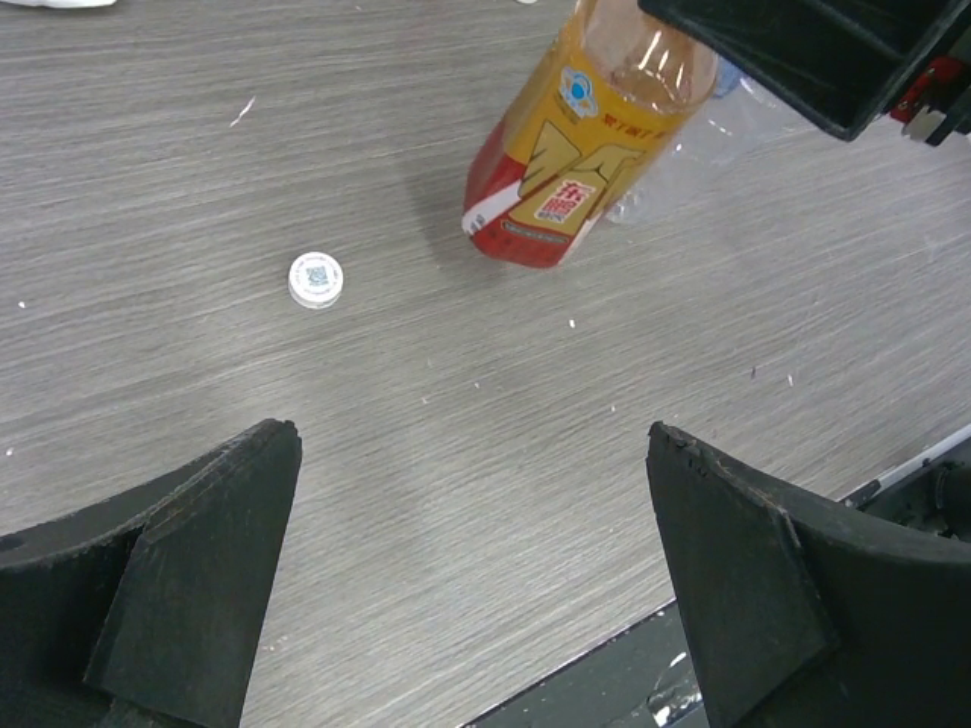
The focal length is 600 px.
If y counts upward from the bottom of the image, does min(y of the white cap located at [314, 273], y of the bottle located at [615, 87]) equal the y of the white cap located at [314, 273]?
yes
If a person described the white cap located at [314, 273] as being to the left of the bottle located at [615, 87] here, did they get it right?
yes
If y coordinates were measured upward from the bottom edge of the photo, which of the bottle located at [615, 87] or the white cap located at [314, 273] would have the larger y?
the bottle
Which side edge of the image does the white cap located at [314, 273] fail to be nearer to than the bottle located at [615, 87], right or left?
right
